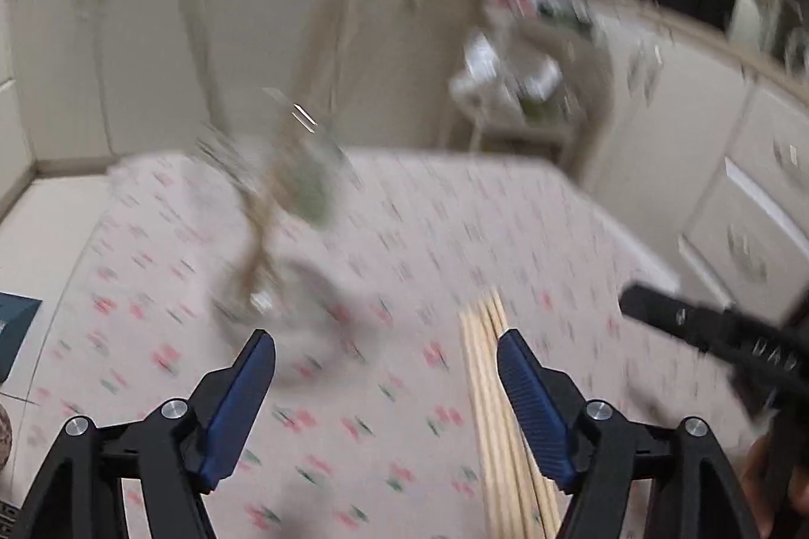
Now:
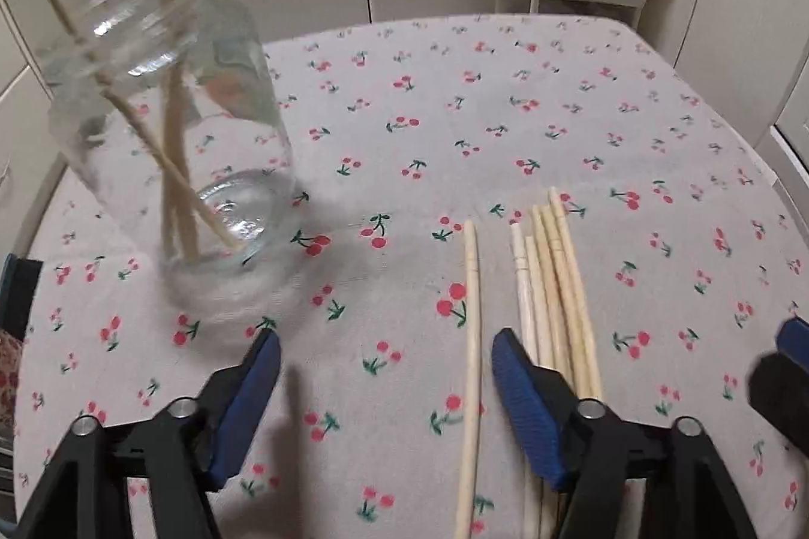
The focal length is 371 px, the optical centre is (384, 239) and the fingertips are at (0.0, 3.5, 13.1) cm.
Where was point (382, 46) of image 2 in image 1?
[371, 172]
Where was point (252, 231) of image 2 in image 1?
[274, 302]
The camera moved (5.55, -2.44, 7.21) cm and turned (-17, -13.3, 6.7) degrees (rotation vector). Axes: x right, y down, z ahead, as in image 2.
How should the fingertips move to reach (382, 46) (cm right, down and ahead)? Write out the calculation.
Match in image 1: (371, 172)
Lens distortion: significant, but it mostly cancels in the depth
Corrected for the turn = (371, 172) rotated by (17, 13.3, -6.7) degrees = (446, 42)
Shift in x = 446 - 382 = 64 px
Pixels from centre = 446 - 384 = 62 px
Depth = (focal length * move right - pixels from centre * move ahead) / shift = (371 * 5.55 - 62 * 7.21) / 64 = (2059.05 - 447.02) / 64 = 1612.03 / 64 = 25.2 cm
Right of the camera: about -0.1 cm
Down from the camera: about -14.6 cm
From the fingertips = (right, down, depth) - fingertips = (-0.1, -14.6, 25.2) - (0.0, 3.5, 13.1) = (-0.1, -18.1, 12.1) cm
Would closing now pinch that exact spot? no
